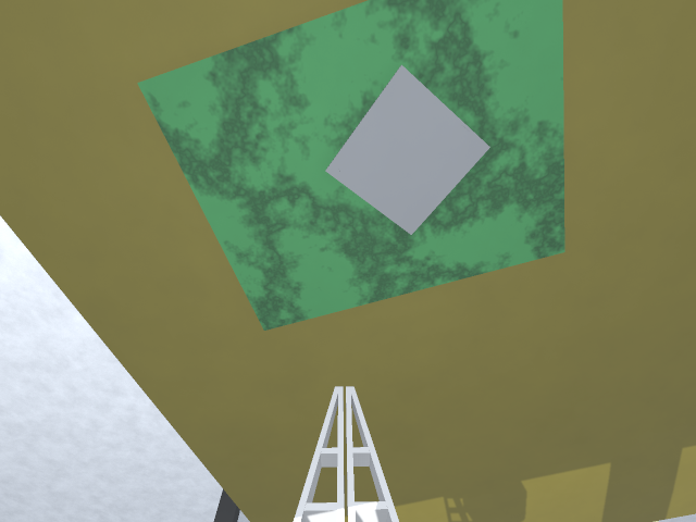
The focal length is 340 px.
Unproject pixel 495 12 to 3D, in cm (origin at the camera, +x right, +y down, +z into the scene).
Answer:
(9.6, -16.2, 22.4)

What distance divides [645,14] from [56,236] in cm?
46.8

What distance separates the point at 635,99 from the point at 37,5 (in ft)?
1.348

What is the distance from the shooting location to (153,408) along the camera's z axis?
1253 millimetres

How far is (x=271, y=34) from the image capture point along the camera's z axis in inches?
8.94

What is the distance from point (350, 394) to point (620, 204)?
0.972 feet

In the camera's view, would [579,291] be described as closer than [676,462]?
Yes

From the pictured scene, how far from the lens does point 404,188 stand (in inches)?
10.72

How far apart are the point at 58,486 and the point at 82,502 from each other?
13.5cm

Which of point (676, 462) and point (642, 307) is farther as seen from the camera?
point (676, 462)

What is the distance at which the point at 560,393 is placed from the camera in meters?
0.386

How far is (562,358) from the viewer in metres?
0.363

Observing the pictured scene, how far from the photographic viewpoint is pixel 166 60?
23.2 cm

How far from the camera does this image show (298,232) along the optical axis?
0.949 ft

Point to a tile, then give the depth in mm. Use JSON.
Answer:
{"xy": [407, 152], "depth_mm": 260}

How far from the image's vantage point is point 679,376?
38.0cm

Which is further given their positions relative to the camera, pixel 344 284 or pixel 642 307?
pixel 642 307

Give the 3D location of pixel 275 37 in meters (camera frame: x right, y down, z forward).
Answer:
(-0.048, -0.148, 0.227)
